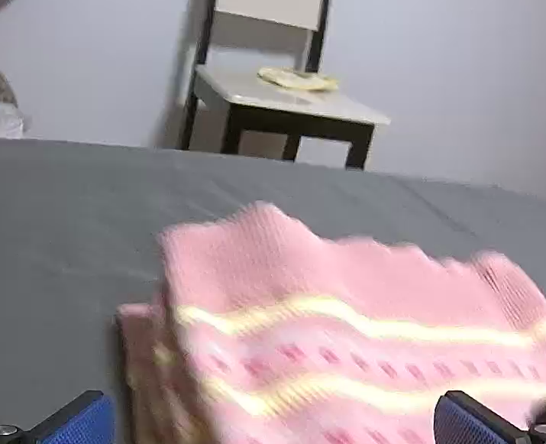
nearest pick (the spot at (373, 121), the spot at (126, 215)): The spot at (126, 215)
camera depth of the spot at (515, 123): 206 centimetres
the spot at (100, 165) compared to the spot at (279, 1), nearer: The spot at (100, 165)
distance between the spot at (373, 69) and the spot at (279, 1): 41 centimetres
